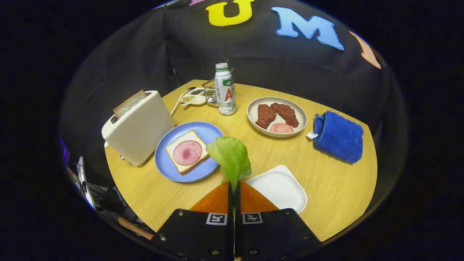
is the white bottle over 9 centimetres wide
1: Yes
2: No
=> 2
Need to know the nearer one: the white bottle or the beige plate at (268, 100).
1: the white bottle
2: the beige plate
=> 1
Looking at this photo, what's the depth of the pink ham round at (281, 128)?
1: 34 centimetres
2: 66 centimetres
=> 1
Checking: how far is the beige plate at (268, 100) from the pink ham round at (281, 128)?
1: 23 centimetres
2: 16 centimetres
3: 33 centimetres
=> 2
